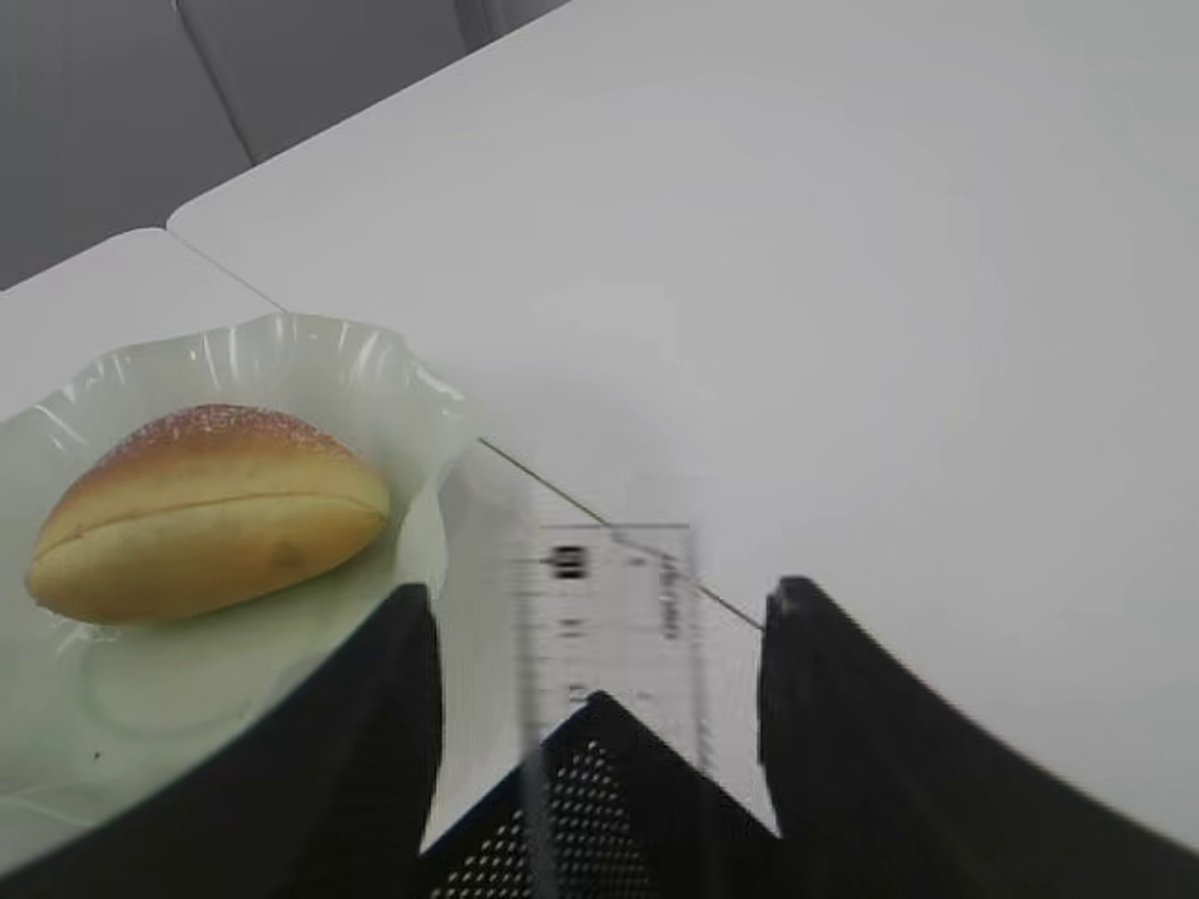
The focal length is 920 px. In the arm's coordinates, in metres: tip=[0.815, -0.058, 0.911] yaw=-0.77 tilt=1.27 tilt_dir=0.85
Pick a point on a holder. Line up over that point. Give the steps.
Holder: at (619, 825)
Where the gripper would land: (634, 756)
Offset right in the image ≈ -0.006 m
Offset up in the image ≈ 0.000 m
Image right, in the arm's axes = (cos(yaw), sin(yaw)) = (cos(-0.77), sin(-0.77)) = (0.718, -0.696)
Image up, in the arm's axes = (-sin(yaw), cos(yaw)) = (0.696, 0.718)
Move = offset right × image right + offset up × image up = -0.006 × (0.718, -0.696) + 0.000 × (0.696, 0.718) = (-0.004, 0.004) m
Goal = tip + move = (0.815, -0.058) + (-0.004, 0.004) = (0.811, -0.054) m
Length of the move = √((-0.004)² + 0.004²) = 0.006 m
Lined up before moving (within 0.02 m)? 0.006 < 0.02, so yes
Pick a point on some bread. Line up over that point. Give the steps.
Bread: at (208, 508)
Where the gripper would land: (634, 756)
Offset right in the image ≈ -0.140 m
Offset up in the image ≈ 0.132 m
Image right, in the arm's axes = (cos(yaw), sin(yaw)) = (cos(-0.77), sin(-0.77)) = (0.718, -0.696)
Image up, in the arm's axes = (-sin(yaw), cos(yaw)) = (0.696, 0.718)
Move = offset right × image right + offset up × image up = -0.140 × (0.718, -0.696) + 0.132 × (0.696, 0.718) = (-0.009, 0.192) m
Goal = tip + move = (0.815, -0.058) + (-0.009, 0.192) = (0.806, 0.134) m
Length of the move = √((-0.009)² + 0.192²) = 0.192 m
Lined up before moving (within 0.02 m)? 0.192 ≥ 0.02, so no
